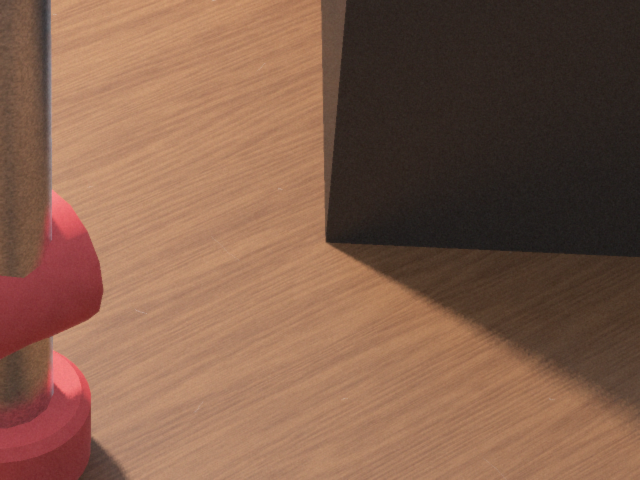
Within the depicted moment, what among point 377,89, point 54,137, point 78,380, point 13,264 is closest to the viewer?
point 13,264

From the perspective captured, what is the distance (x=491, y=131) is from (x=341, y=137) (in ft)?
0.224

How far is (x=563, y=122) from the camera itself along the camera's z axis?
1082 mm

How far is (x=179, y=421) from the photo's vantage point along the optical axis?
1.019 m

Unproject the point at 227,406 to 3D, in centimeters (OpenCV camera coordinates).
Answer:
(-4.0, 7.2, 102.8)

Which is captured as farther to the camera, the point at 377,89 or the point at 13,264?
the point at 377,89

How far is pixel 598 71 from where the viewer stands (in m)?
1.065

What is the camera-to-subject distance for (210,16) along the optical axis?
4.169 ft

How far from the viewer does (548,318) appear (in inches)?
42.91

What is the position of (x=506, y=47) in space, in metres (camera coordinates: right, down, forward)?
(0.083, -0.085, 1.056)

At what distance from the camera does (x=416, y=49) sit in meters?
1.057

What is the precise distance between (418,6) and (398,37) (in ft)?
0.060

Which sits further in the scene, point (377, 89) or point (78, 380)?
point (377, 89)

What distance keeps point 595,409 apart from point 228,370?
0.162 m

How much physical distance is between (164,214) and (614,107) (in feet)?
0.720

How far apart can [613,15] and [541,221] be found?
0.383ft

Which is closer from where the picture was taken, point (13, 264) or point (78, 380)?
point (13, 264)

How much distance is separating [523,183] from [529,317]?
2.48 inches

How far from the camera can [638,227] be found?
1.120 m

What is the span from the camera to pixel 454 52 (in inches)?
41.65

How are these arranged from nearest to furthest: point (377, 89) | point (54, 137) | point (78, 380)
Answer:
point (78, 380) < point (377, 89) < point (54, 137)

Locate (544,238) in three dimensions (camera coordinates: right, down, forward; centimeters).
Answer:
(10.6, -0.1, 112.3)

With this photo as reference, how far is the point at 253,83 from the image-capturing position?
4.015 ft
